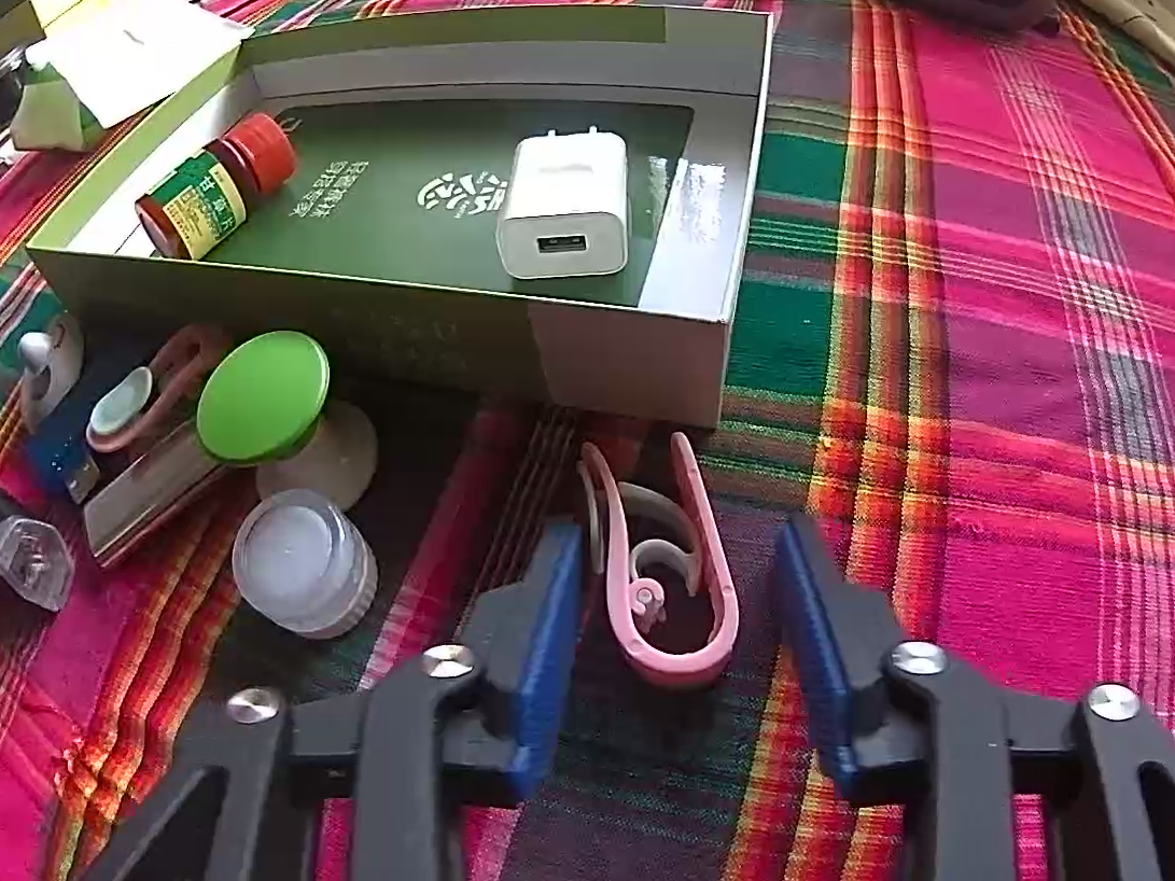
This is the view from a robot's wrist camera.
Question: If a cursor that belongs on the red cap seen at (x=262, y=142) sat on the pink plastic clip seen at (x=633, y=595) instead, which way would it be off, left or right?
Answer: right

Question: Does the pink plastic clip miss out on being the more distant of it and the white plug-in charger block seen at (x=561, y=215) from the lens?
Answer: yes

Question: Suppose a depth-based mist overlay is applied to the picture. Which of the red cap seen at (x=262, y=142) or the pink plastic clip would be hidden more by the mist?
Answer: the red cap

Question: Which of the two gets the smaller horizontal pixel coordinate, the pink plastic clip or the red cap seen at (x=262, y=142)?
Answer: the red cap

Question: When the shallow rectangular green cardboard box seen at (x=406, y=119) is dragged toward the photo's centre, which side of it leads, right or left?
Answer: right

